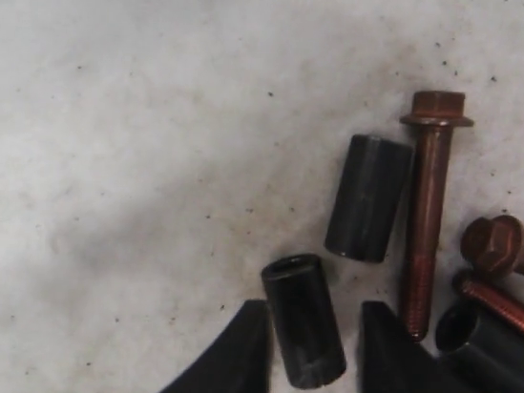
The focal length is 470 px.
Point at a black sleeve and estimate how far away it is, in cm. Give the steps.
Position in the image: (303, 321)
Edge pixels: (288, 257), (320, 386)
Span in the image = √((320 − 288)² + (386 − 257)²) = 133 px
Real span ≈ 3.7 cm
Depth = focal length × real span ÷ span in the image = 470 × 3.7 ÷ 133 = 13.1 cm
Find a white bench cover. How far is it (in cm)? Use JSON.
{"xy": [144, 135], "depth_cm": 13.0}
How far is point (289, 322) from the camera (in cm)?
12.9
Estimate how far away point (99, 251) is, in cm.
13.2
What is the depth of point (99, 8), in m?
0.12
